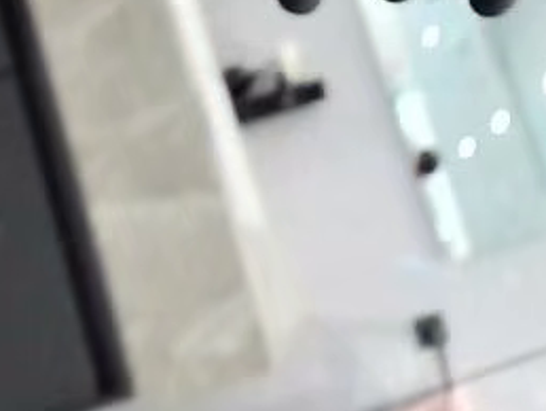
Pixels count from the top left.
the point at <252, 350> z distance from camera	27.5 in.
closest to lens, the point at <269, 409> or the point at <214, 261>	The point at <214, 261>.
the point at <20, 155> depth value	28.2 in.
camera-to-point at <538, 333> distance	43.2 in.
